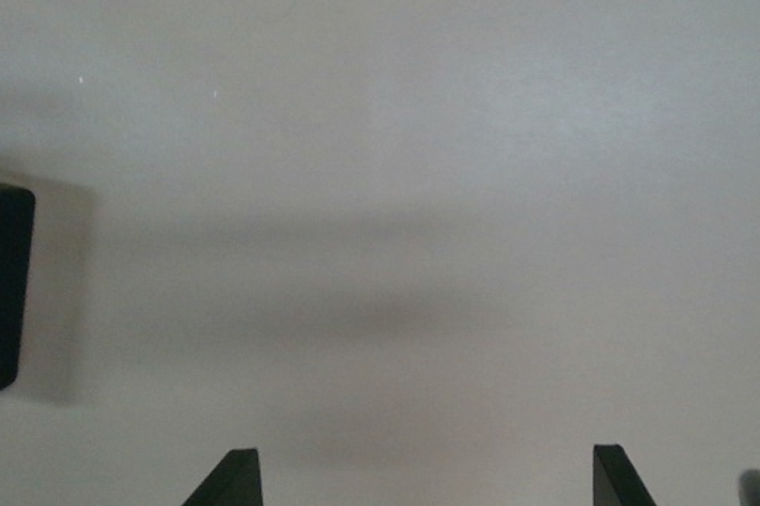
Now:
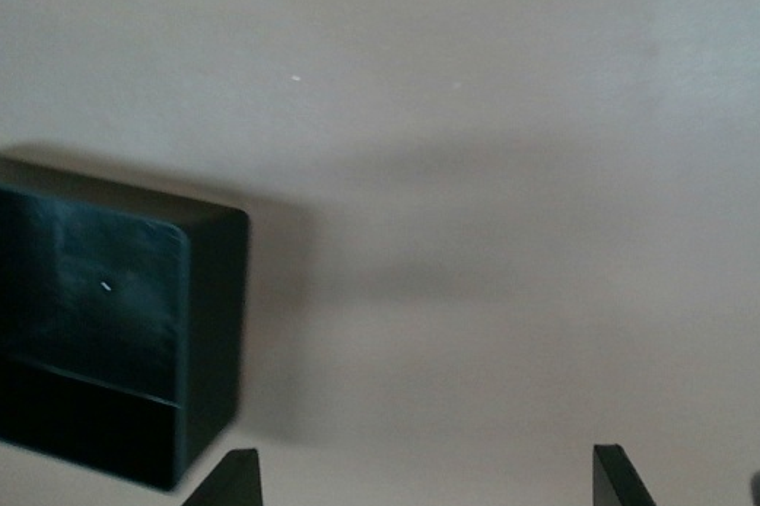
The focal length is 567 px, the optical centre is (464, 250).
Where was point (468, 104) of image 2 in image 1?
[224, 109]
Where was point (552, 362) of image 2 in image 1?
[293, 321]
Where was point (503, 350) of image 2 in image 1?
[254, 312]
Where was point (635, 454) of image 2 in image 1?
[361, 397]
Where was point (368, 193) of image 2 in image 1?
[142, 178]
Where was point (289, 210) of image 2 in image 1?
[72, 191]
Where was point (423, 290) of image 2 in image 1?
[188, 261]
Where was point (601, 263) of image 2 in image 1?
[329, 239]
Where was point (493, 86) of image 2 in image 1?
[243, 97]
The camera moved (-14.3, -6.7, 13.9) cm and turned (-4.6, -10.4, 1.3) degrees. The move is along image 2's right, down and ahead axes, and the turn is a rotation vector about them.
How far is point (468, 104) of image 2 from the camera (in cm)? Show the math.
Match in image 1: (224, 109)
Lens distortion: small
Without the rotation = (224, 109) rotated by (4.6, 10.4, -1.3) degrees = (331, 73)
Parallax in x = 331 - 468 = -137 px
Pixels from centre = 331 - 464 = -133 px
Depth = (focal length * move right - pixels from centre * move ahead) / parallax = (567 * (-14.3) - (-133) * 13.9) / (-137) = (-8108.1 - (-1848.7)) / (-137) = -6259.4 / (-137) = 45.7 cm
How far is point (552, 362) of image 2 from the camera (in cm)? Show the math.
Match in image 1: (293, 321)
Lens distortion: small
Without the rotation = (293, 321) rotated by (4.6, 10.4, -1.3) degrees = (402, 276)
Parallax in x = 402 - 552 = -150 px
Pixels from centre = 402 - 464 = -62 px
Depth = (focal length * move right - pixels from centre * move ahead) / parallax = (567 * (-14.3) - (-62) * 13.9) / (-150) = (-8108.1 - (-861.8)) / (-150) = -7246.3 / (-150) = 48.3 cm
